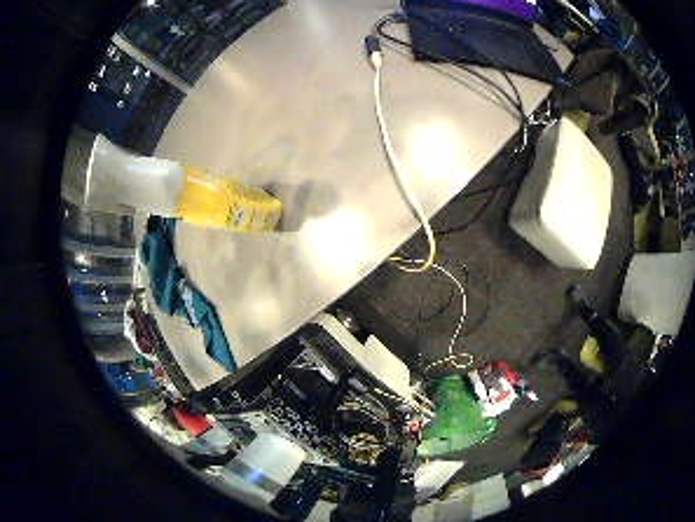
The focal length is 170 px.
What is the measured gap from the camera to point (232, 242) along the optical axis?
289 mm

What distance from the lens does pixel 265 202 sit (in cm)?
20.3

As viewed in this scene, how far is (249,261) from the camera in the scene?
281mm

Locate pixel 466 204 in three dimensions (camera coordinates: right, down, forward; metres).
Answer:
(0.595, -0.256, 0.719)

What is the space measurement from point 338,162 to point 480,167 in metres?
0.193

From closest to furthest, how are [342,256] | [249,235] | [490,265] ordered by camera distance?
[342,256], [249,235], [490,265]

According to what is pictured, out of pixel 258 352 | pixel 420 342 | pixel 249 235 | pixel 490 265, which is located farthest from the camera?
pixel 420 342

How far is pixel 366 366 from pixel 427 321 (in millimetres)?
419

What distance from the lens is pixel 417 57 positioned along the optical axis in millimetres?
142

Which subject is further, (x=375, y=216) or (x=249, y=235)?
(x=249, y=235)

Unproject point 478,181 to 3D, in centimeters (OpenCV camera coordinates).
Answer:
(67.5, -38.0, 68.2)

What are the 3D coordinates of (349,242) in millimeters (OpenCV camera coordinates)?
(3, -23, 224)

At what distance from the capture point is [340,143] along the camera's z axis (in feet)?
0.685

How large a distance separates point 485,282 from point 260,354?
0.962 meters

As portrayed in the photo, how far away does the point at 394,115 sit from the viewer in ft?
0.591

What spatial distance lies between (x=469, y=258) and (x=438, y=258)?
15.9cm

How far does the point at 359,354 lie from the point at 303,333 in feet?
0.749

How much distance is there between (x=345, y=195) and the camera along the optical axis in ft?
0.712

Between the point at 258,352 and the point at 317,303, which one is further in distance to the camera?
the point at 258,352

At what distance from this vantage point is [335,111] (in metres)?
0.203

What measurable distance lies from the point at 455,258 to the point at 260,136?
900 mm

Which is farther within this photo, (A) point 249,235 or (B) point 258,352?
(B) point 258,352

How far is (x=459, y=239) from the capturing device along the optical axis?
75.7 cm
